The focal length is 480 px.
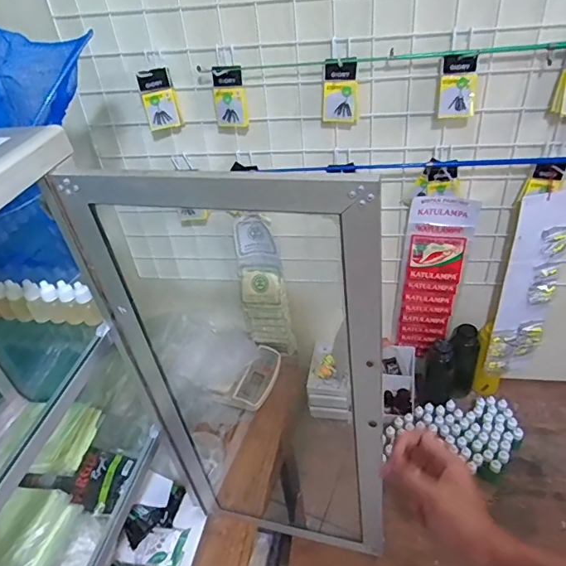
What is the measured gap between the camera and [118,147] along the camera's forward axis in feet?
2.826

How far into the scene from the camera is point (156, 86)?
29.84 inches

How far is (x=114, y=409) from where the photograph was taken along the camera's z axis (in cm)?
91.4

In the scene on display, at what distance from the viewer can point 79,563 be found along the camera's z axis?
2.185 ft

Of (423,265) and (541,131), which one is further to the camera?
(423,265)

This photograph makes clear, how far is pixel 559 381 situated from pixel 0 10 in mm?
1276

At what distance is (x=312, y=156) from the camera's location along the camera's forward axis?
0.827 metres

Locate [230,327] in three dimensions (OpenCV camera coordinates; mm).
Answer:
(-118, 101, 1084)

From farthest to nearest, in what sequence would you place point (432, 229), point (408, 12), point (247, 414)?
point (247, 414) → point (432, 229) → point (408, 12)

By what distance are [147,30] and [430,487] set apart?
733 mm

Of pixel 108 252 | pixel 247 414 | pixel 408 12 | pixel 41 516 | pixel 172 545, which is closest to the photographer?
pixel 108 252

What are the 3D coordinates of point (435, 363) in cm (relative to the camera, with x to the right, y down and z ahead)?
(31.7, 16.6, 99.3)

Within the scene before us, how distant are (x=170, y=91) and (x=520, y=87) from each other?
543 mm

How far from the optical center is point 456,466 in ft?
1.599

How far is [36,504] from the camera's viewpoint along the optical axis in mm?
604

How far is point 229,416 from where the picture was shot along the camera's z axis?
0.970 m

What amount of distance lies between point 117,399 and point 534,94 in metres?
0.885

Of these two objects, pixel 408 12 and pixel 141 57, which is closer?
pixel 408 12

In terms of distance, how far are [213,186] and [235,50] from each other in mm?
446

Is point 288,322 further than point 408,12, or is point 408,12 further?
point 288,322

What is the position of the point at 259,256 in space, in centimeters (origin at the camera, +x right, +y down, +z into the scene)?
(-4.7, -5.4, 96.1)

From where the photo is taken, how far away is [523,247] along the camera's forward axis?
82.2 cm

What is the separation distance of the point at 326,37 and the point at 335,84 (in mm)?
67
